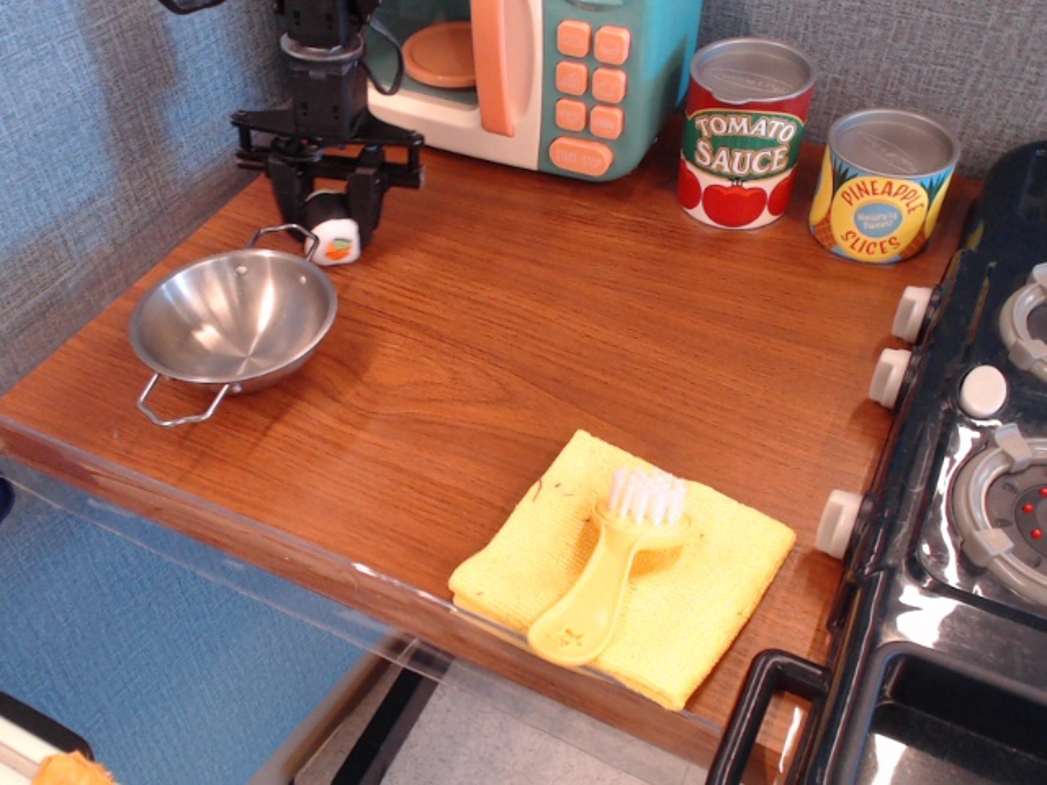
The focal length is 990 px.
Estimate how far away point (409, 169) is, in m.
0.528
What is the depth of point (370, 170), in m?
0.519
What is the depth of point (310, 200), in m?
0.560
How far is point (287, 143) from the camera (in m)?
0.525
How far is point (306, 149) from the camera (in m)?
0.542
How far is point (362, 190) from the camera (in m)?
0.526
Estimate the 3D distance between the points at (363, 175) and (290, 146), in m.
0.043
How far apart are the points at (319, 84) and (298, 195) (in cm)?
6.7
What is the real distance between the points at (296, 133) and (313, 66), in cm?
4.4
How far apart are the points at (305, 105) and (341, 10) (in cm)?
5.4
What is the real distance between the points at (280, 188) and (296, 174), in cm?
1.2
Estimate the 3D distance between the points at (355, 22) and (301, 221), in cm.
11.6
